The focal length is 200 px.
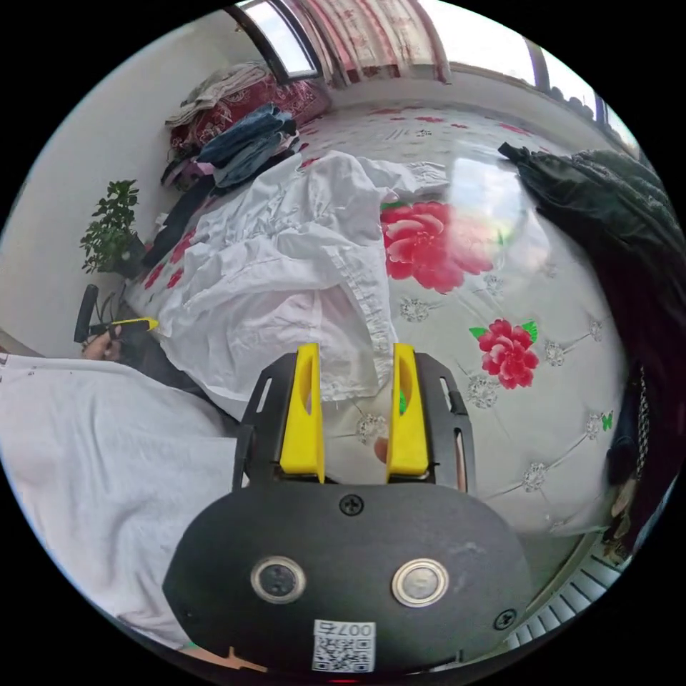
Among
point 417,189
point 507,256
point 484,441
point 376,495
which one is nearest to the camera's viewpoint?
point 376,495

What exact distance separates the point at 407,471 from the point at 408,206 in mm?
507

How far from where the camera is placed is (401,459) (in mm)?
60

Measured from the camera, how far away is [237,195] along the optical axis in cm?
71.3

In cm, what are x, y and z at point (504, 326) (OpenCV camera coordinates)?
(24.9, -3.5, 24.4)

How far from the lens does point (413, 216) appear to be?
14.25 inches

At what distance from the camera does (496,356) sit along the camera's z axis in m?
0.24

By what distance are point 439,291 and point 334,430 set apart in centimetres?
26.6

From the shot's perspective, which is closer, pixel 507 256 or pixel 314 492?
pixel 314 492

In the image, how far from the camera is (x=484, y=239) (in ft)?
0.98

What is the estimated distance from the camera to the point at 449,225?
33.0 centimetres

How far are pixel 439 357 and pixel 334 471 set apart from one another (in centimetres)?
21.5

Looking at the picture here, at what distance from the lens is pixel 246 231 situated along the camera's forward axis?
1.655 feet

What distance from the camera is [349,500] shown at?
4.6cm

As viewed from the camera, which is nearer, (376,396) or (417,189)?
(376,396)

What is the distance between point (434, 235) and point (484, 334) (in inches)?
8.56

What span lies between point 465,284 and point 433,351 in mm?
133

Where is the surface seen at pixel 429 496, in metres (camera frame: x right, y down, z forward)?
(0.025, 0.041, 0.044)

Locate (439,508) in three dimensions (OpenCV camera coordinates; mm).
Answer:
(27, 43, 41)

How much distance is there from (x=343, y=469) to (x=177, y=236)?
127.1 centimetres

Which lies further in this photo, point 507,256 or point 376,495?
point 507,256

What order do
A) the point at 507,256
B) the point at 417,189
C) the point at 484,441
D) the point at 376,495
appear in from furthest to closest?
1. the point at 417,189
2. the point at 507,256
3. the point at 484,441
4. the point at 376,495

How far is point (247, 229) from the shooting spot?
1.661ft
